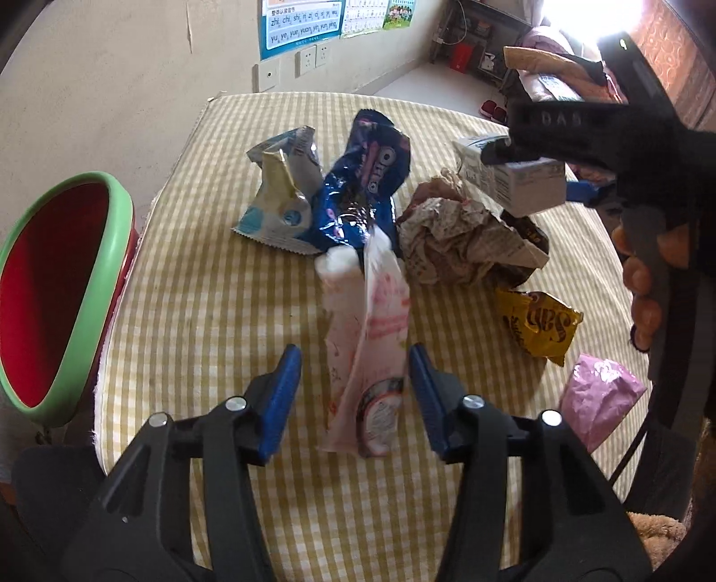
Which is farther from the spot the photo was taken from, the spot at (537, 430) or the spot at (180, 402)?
The spot at (180, 402)
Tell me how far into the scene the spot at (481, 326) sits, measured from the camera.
17.6 centimeters
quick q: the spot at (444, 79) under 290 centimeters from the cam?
Yes
